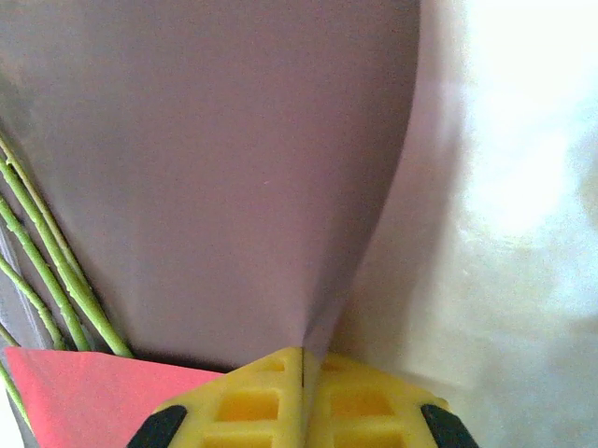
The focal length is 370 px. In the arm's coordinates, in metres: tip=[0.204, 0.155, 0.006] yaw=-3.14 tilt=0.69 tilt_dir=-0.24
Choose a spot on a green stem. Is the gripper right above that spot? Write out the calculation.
Green stem: at (13, 224)
Where the gripper would land: (303, 365)
Offset right in the picture ~ -0.217 m
Offset up in the picture ~ -0.001 m
Picture right, in the arm's axes = (cos(yaw), sin(yaw)) = (cos(-3.14), sin(-3.14)) = (-1.000, -0.002)
Picture up, in the arm's axes = (-sin(yaw), cos(yaw)) = (0.002, -1.000)
Move = offset right * picture right + offset up * picture up = -0.217 * (-1.000, -0.002) + (-0.001) * (0.002, -1.000) = (0.217, 0.001) m
Goal = tip + move = (0.204, 0.155) + (0.217, 0.001) = (0.421, 0.156) m
Length of the move = sqrt(0.217**2 + 0.001**2) = 0.217 m
Lined up (within 0.02 m)? 0.217 >= 0.02, so no
